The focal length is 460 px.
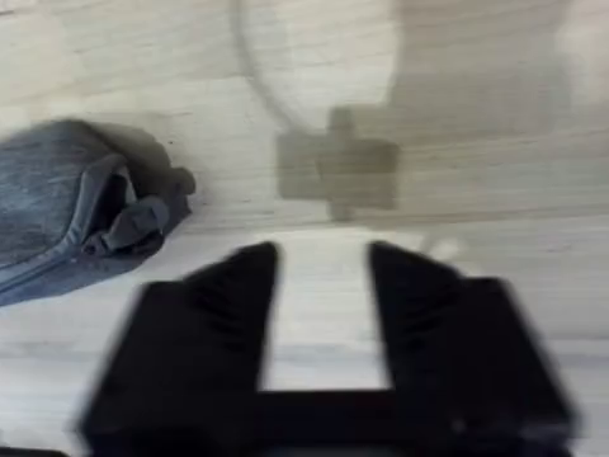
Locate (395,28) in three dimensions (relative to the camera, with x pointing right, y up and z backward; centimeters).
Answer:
(3.9, 8.7, -19.8)

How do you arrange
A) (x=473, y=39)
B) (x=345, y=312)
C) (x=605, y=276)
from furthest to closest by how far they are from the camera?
1. (x=345, y=312)
2. (x=605, y=276)
3. (x=473, y=39)

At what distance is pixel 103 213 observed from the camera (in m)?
0.231

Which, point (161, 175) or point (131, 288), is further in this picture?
point (131, 288)

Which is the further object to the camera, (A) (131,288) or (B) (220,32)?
(A) (131,288)

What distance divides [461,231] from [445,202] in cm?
2.0

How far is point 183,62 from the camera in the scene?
0.740 feet

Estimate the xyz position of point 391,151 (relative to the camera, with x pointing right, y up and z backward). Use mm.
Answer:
(43, 38, -230)

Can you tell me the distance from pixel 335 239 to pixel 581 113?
13.6 cm

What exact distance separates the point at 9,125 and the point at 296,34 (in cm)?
17.4

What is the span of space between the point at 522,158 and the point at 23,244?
0.781 feet

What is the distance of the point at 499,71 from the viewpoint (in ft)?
0.655

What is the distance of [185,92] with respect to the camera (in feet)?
0.767

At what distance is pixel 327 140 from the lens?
0.233 metres

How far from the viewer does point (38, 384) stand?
1.345 feet

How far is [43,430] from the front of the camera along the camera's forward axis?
17.86 inches

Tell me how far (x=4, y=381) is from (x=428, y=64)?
436 mm

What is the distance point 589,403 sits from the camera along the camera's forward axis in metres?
0.299

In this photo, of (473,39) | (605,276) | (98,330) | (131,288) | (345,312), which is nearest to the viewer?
(473,39)

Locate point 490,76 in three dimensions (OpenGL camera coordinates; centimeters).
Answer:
(8.2, 6.7, -20.2)

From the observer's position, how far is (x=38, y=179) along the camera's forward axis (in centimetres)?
22.9

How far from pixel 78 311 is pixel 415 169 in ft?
0.870
